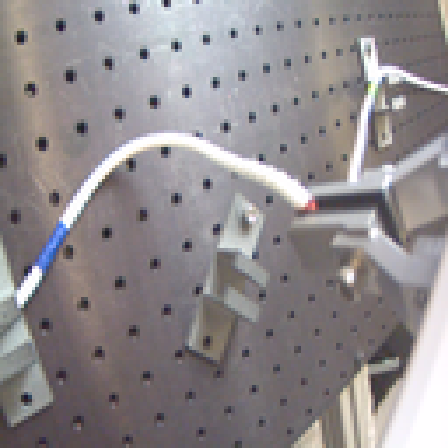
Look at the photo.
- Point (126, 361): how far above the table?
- 0 millimeters
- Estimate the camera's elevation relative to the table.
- 216 millimeters
